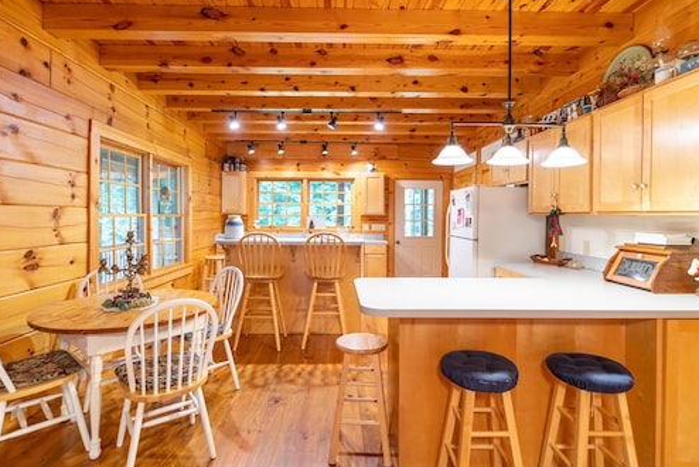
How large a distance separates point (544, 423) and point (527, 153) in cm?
217

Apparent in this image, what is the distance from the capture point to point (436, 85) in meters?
3.40

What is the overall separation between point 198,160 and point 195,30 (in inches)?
111

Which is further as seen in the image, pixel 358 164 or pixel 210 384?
pixel 358 164

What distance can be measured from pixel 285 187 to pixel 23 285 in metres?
4.27

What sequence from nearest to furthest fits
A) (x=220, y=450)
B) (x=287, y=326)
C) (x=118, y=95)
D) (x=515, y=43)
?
(x=220, y=450) → (x=515, y=43) → (x=118, y=95) → (x=287, y=326)

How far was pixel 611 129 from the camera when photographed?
2.27 metres

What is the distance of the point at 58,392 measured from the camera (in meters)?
2.39

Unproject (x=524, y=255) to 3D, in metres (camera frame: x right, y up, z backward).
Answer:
(1.54, -0.18, -3.45)

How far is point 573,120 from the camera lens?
2635mm

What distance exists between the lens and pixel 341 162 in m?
6.11

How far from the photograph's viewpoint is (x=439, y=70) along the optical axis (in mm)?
2944

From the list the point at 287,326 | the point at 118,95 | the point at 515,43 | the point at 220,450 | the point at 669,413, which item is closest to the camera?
the point at 669,413

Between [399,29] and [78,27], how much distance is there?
196 centimetres

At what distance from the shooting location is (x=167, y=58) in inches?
112

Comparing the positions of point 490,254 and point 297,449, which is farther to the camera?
point 490,254

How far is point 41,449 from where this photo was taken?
83.2 inches

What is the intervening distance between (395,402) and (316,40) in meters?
2.22

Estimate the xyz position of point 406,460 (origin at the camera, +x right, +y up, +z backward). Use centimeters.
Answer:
(28, -110, -195)

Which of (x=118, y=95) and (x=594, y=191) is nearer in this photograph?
(x=594, y=191)

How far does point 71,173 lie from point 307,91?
6.20 ft

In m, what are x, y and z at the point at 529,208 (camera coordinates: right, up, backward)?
(1.51, 0.22, -3.27)

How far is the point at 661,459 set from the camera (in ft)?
5.84
